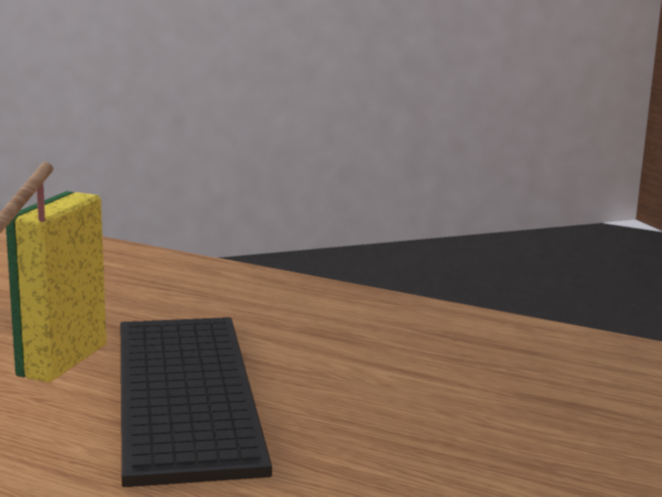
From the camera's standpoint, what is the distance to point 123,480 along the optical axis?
92.9 cm

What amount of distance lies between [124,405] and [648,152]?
4260 millimetres

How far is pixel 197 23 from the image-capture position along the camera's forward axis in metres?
4.051

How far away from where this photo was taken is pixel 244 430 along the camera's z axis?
39.51 inches

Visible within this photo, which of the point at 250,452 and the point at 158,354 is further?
the point at 158,354

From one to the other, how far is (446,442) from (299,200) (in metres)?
3.417

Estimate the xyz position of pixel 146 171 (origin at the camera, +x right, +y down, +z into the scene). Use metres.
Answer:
(-0.706, -0.296, 4.145)

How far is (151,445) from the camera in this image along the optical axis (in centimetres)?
97.7

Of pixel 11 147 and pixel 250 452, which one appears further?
pixel 11 147

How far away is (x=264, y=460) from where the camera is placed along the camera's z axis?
3.136ft

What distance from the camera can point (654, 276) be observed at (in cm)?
428.8

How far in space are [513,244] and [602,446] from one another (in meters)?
3.650

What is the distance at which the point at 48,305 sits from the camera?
0.607 metres

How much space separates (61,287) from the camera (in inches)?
24.33

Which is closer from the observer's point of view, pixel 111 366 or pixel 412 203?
pixel 111 366

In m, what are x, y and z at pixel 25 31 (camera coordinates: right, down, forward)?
(-1.081, -0.768, 3.837)

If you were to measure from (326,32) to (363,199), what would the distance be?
0.711m
